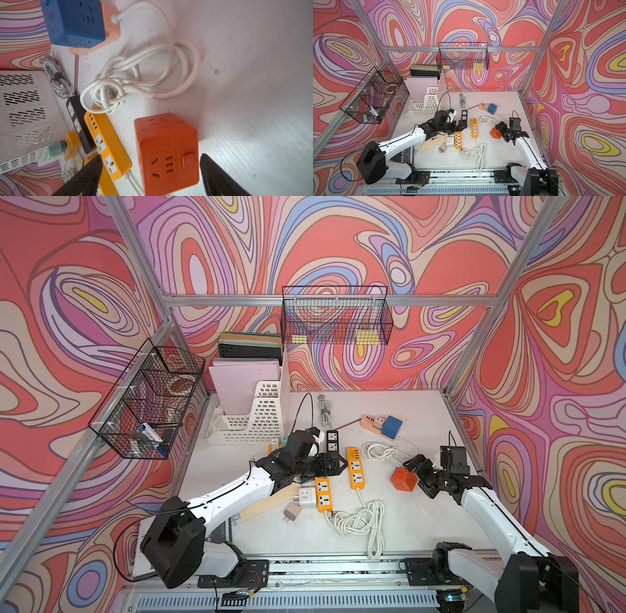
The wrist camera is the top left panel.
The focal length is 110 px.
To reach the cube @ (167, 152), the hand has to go right.
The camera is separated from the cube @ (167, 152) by 102 millimeters.
